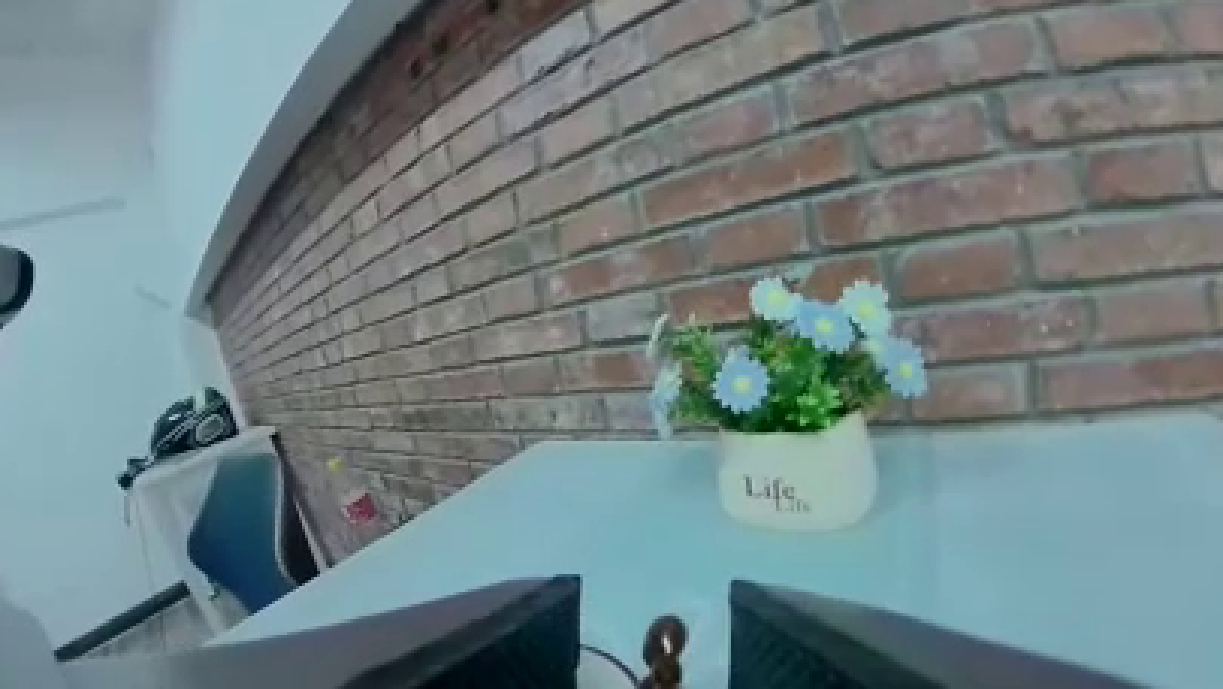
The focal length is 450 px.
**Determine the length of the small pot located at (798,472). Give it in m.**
around 0.114 m

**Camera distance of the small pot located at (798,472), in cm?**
around 29.8 cm

